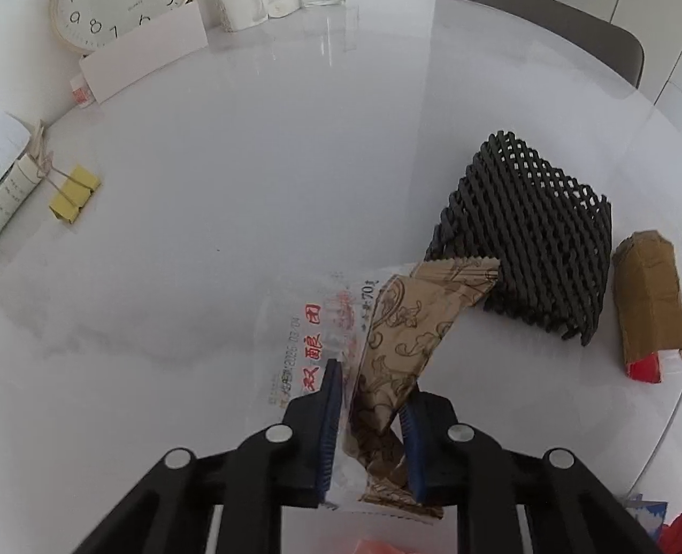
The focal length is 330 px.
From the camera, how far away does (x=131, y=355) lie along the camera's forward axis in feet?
0.537

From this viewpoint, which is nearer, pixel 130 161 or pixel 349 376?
pixel 349 376

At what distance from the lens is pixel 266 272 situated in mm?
183

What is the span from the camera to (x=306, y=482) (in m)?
0.064

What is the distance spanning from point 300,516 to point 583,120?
16.77 inches

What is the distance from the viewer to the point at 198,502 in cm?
5.9

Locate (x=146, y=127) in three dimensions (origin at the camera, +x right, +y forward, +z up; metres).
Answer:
(-0.208, 0.279, 0.159)

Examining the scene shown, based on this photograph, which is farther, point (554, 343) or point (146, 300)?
point (146, 300)

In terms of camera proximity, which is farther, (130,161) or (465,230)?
(130,161)

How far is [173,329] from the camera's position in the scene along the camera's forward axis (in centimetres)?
17.0

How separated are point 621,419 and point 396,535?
5.63 inches

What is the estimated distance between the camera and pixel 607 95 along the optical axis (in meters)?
0.300

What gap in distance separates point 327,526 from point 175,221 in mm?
207

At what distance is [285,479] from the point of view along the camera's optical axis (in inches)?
2.56

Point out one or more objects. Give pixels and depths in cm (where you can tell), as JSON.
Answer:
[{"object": "black foam net sleeve", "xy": [534, 236]}, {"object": "white round table", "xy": [267, 171], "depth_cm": 22.3}, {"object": "brown-taped red packet", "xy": [652, 305]}, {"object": "clear wrapper", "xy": [320, 332]}]

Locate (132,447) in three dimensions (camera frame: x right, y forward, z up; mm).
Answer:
(-118, 138, -91)

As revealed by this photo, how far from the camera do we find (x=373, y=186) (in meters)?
0.210

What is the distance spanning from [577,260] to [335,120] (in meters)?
0.207
